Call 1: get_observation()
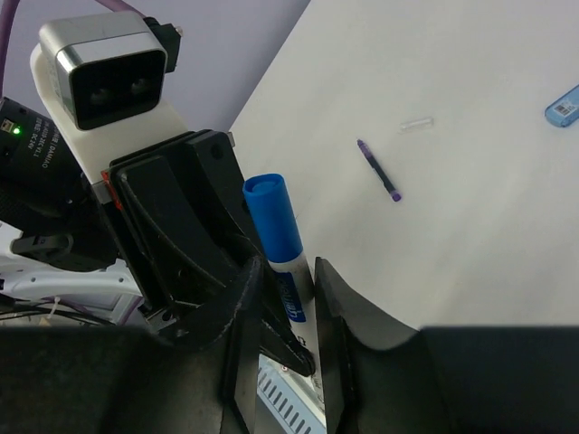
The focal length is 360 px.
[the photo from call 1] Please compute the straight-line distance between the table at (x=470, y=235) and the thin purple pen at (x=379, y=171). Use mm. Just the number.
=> 139
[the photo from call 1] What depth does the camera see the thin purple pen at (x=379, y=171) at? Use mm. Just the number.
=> 453
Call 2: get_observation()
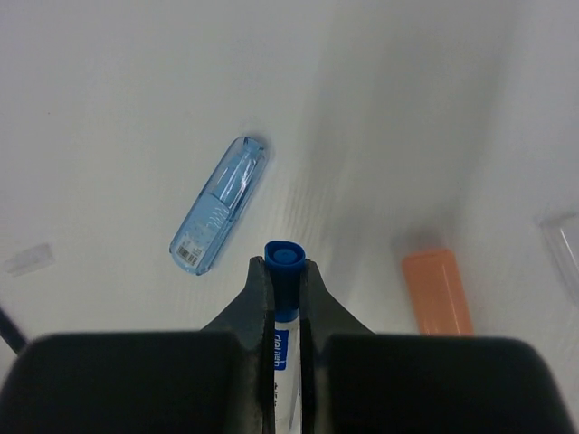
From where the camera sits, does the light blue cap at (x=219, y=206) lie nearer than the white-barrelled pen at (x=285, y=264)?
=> No.
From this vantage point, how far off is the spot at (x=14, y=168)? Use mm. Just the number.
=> 253
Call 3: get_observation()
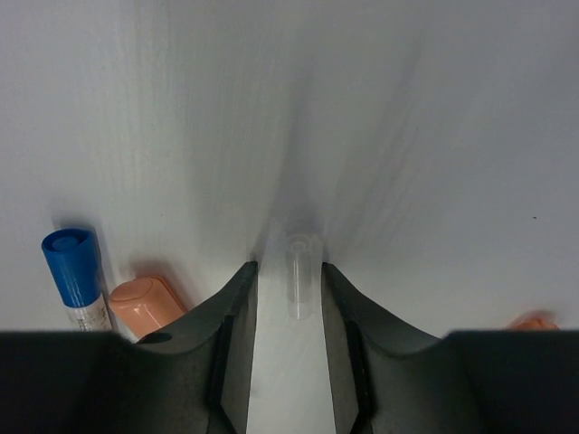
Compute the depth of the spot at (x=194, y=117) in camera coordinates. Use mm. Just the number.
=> 112
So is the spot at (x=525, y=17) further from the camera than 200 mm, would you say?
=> No.
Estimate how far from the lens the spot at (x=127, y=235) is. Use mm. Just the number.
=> 141
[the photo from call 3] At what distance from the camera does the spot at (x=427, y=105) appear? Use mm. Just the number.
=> 110
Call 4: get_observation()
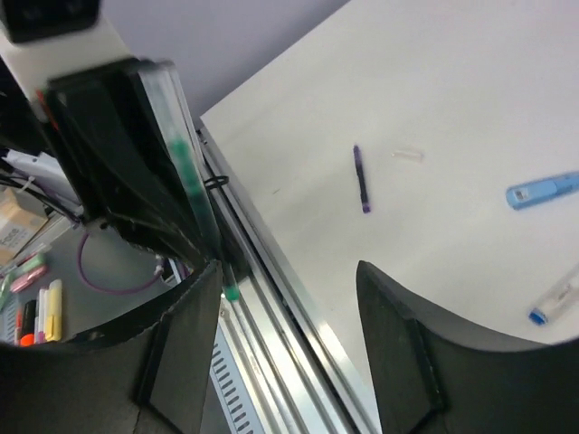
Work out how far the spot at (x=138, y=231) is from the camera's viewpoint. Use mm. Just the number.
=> 223
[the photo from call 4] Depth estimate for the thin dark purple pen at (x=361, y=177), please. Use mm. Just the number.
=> 504
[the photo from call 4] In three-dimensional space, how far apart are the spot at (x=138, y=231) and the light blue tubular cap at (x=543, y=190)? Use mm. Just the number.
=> 423
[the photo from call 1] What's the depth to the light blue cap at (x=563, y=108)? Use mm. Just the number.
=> 342
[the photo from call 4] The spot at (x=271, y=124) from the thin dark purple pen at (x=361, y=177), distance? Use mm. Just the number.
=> 214
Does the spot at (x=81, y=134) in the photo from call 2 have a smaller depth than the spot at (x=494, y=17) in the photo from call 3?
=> No.
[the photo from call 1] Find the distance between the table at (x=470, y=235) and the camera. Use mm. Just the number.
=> 365
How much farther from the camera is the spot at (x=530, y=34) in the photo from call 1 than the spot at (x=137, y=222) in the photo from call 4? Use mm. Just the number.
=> 188
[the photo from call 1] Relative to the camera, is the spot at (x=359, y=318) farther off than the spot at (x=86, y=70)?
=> No.
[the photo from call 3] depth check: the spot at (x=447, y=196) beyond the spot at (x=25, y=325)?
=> No.
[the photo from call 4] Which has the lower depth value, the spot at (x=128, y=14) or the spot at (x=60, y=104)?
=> spot at (x=60, y=104)
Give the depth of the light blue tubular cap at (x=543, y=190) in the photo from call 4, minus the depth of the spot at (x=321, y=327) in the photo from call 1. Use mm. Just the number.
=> 288
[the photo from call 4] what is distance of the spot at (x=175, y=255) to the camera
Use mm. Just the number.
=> 216
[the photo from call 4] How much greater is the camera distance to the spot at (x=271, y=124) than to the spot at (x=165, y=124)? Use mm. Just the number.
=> 473
